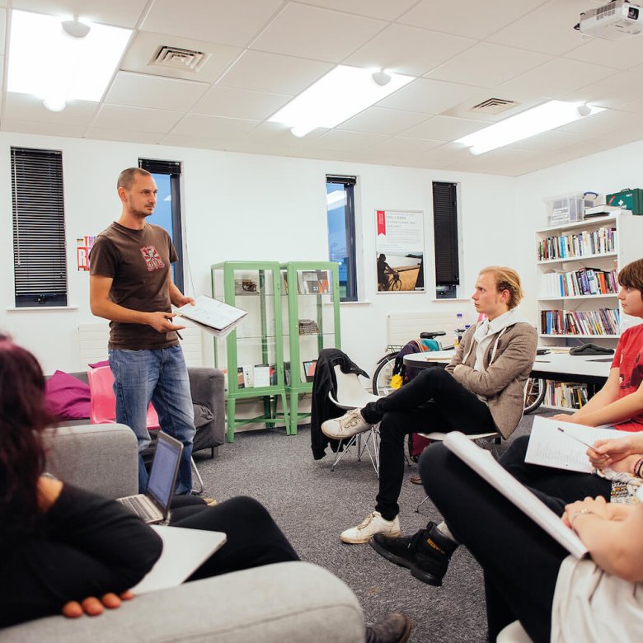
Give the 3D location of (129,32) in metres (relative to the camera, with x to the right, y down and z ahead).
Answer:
(-1.03, -1.55, 3.26)

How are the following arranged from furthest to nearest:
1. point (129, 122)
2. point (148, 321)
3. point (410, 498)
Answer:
point (129, 122) > point (410, 498) > point (148, 321)

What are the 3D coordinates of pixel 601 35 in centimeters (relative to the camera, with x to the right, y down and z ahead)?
(150, -153, 325)

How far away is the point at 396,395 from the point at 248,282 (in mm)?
2867

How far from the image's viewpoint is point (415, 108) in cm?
457

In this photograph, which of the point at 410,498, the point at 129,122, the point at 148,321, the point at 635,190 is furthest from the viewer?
the point at 635,190

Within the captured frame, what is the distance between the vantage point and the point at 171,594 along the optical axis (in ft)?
2.88

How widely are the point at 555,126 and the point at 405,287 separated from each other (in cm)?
206

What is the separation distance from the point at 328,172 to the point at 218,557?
16.6 ft

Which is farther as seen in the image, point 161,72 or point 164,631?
point 161,72

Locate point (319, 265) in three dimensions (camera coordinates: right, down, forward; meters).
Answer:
(-0.02, -0.50, 5.48)

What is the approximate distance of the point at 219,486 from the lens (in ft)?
11.9

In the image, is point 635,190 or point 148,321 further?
point 635,190

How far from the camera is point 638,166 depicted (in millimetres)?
5652

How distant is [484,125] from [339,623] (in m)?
4.89

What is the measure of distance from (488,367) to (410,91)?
7.71 feet

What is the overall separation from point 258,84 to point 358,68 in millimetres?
667

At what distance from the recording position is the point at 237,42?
3398 mm

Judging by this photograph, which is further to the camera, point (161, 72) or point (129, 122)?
point (129, 122)

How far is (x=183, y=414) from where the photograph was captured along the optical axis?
9.51 feet

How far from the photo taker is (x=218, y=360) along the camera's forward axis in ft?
17.4

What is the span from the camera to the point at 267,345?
5.42 metres

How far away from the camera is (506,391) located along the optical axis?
2.68m
